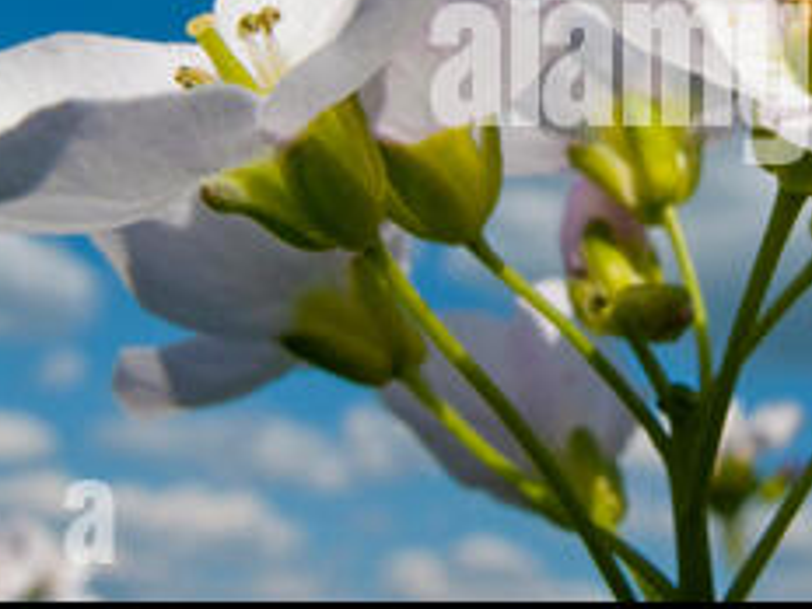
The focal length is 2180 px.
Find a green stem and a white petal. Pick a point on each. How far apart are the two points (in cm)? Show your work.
Green stem: at (722, 397), depth ~ 6.1 cm
White petal: at (92, 162), depth ~ 5.3 cm
Offset in the image plane ~ 1.7 cm
Depth offset = 6.1 - 5.3 = 0.8 cm
Distance = sqrt(offset in the image plane**2 + depth offset**2) = sqrt(1.7**2 + 0.8**2) = 1.9 cm
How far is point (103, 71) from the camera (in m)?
0.063
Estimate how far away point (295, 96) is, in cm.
5.3
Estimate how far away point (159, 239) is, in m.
0.064
